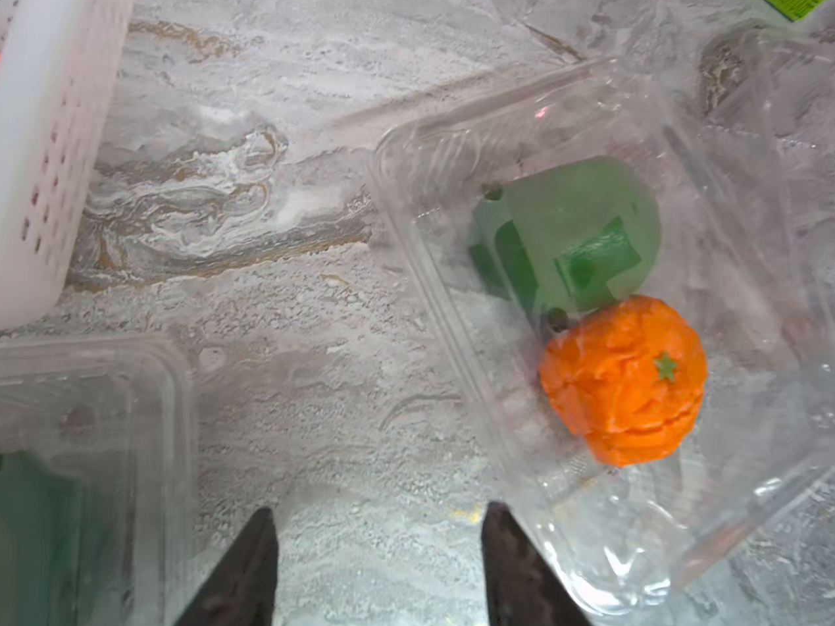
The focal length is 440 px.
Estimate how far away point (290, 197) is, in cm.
21.9
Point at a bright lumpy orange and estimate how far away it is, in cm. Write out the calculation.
Location: (626, 367)
Endpoints: (566, 426), (699, 340)
Size in the image = √((699 − 566)² + (426 − 340)²) = 158 px
Actual size ≈ 6.1 cm
Distance = focal length × actual size ÷ size in the image = 440 × 6.1 ÷ 158 = 17.0 cm
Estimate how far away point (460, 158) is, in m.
0.24
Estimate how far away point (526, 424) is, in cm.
20.6
